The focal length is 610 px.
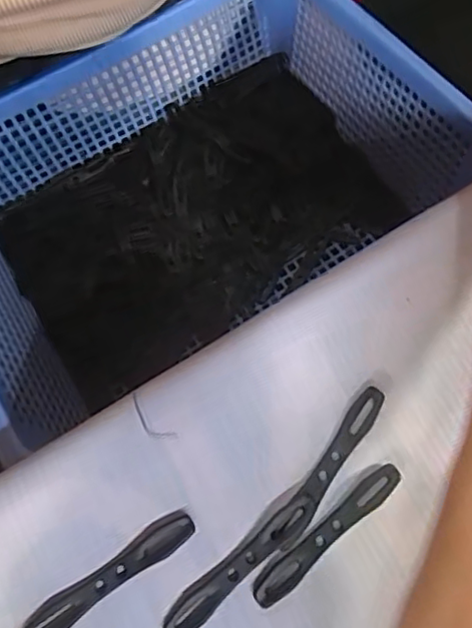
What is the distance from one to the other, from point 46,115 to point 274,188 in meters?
0.159

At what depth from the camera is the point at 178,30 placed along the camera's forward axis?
1.314ft

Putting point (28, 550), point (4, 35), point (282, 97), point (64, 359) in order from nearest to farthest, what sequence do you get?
1. point (28, 550)
2. point (4, 35)
3. point (64, 359)
4. point (282, 97)

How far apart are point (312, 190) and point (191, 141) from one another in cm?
9.4

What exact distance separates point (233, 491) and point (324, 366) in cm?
5.9

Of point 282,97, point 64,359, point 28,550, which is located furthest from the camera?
point 282,97

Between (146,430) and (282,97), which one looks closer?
(146,430)

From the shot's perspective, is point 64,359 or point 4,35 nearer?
point 4,35

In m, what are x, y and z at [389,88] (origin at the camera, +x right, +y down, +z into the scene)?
(0.098, -0.144, 0.374)

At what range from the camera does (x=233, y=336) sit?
0.253 meters

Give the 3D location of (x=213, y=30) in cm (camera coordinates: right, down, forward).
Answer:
(-1.6, -20.0, 41.4)

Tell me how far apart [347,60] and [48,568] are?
34.0 cm

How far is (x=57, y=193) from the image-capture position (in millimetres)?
429

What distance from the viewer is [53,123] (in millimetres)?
404

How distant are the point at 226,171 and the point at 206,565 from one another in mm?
271

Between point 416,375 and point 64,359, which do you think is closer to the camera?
point 416,375

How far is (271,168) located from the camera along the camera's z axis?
16.75 inches

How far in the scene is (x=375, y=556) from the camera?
9.34 inches

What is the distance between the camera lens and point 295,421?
9.67 inches

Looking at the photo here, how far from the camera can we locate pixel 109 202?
1.390ft

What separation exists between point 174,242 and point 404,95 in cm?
17.8

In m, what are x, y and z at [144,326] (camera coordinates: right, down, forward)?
(-0.060, 0.007, 0.409)

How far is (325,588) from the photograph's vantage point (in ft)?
0.775
